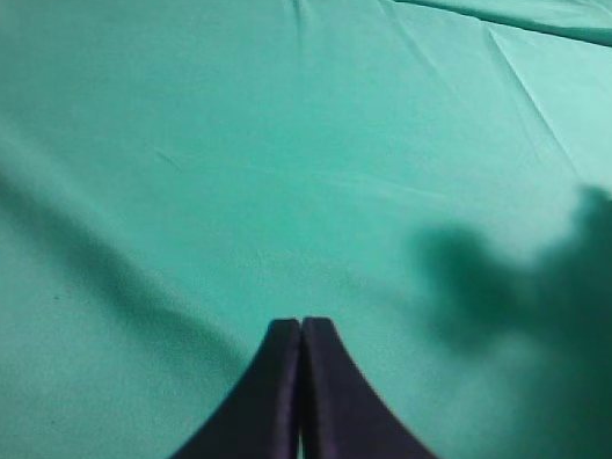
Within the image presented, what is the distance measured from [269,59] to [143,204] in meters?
0.182

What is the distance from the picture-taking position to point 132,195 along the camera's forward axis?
0.290m

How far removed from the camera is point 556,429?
24.7 centimetres

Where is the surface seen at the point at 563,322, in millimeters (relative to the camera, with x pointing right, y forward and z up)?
(129, 291, -46)

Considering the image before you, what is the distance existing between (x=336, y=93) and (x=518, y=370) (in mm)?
224

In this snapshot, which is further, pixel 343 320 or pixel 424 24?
pixel 424 24

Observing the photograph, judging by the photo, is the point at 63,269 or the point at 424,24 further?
the point at 424,24

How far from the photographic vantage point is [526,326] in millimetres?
285

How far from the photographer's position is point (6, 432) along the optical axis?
0.644ft

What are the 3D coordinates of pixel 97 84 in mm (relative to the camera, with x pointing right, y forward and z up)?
(-131, 355, 92)

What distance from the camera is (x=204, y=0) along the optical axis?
0.467 m

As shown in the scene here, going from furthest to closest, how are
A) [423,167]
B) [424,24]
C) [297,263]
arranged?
[424,24] → [423,167] → [297,263]

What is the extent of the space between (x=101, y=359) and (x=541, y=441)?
0.180m

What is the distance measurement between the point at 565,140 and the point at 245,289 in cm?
27.6

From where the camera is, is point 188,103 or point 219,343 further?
point 188,103

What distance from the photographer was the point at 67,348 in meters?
0.222

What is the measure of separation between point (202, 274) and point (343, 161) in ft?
0.415

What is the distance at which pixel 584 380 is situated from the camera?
0.269 metres

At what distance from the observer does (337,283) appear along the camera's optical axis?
10.86 inches

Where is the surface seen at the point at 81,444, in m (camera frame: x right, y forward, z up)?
(-0.077, 0.199, -0.074)

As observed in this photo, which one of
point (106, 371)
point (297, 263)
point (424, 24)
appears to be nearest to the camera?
point (106, 371)

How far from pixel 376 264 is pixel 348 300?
0.097 ft

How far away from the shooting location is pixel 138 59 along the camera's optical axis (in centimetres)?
38.5
